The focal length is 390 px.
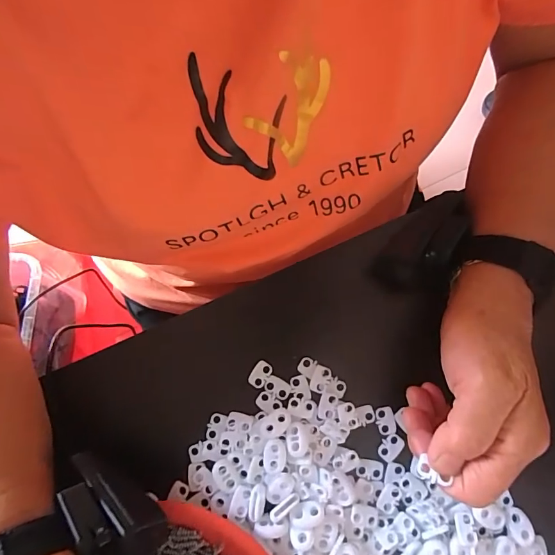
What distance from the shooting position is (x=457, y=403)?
19.2 centimetres

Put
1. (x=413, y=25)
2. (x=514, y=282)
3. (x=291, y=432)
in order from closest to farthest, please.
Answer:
(x=413, y=25)
(x=514, y=282)
(x=291, y=432)

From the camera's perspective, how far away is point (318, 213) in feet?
0.862

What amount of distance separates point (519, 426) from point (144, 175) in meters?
0.224

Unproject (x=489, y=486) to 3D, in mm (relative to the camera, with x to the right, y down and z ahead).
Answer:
(105, 102, 186)

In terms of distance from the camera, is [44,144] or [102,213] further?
[102,213]

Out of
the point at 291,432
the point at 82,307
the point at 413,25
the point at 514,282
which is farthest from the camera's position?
the point at 82,307

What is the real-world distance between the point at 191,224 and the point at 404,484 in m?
0.221

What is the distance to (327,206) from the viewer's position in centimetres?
25.8

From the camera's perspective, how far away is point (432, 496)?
0.258m

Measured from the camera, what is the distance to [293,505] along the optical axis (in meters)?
0.258

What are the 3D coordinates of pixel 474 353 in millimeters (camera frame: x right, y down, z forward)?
(99, 38, 190)

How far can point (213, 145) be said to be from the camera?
0.664 feet

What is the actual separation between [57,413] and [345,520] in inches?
8.33

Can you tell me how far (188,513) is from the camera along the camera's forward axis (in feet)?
0.877

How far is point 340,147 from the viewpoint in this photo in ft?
0.734

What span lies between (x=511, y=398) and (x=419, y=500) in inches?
4.80

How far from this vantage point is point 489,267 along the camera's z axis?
223 mm

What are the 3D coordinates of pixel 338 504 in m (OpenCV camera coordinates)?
(0.041, 0.150, 0.258)

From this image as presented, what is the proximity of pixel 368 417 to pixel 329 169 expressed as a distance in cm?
17.2

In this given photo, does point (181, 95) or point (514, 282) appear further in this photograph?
point (514, 282)

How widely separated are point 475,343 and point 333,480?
136mm
